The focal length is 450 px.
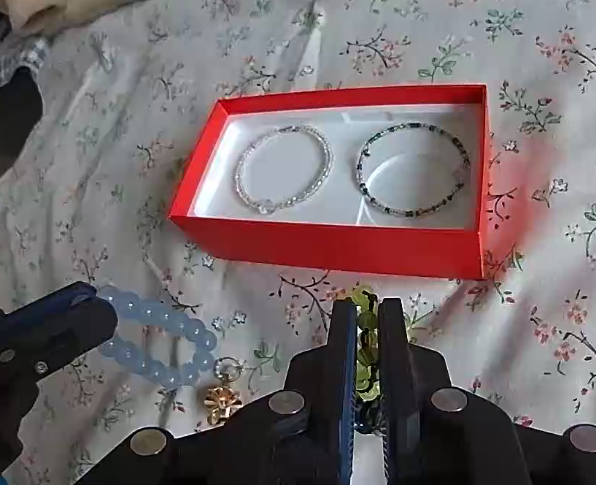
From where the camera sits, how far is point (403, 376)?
81mm

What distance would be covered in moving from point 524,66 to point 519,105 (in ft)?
0.11

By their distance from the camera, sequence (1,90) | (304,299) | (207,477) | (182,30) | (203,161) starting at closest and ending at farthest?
(207,477), (304,299), (203,161), (182,30), (1,90)

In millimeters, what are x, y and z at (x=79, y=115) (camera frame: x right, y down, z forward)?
(-289, -154, 518)

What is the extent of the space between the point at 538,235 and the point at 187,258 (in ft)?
0.75

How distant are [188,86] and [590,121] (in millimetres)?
345

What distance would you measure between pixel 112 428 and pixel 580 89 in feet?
1.30

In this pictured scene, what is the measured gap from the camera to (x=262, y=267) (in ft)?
0.95

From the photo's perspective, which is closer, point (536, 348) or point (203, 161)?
point (536, 348)

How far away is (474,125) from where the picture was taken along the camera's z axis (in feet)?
0.74

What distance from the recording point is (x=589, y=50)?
0.803 feet

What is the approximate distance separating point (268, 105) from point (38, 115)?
65.2cm

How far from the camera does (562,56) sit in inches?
10.05

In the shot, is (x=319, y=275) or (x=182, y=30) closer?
(x=319, y=275)

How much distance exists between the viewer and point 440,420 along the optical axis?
6.9 cm

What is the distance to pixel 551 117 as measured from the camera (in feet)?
0.80

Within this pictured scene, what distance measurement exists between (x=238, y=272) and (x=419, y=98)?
16.0cm

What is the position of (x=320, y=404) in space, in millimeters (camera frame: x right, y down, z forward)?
(3, 30, 79)

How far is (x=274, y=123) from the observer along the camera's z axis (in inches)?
11.43

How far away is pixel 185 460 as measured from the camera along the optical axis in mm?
69

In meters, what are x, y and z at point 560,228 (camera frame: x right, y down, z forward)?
(0.142, -0.006, 0.214)

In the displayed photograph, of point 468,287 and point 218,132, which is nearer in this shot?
point 468,287

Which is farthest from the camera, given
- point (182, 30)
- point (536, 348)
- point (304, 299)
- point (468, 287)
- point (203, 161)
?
point (182, 30)
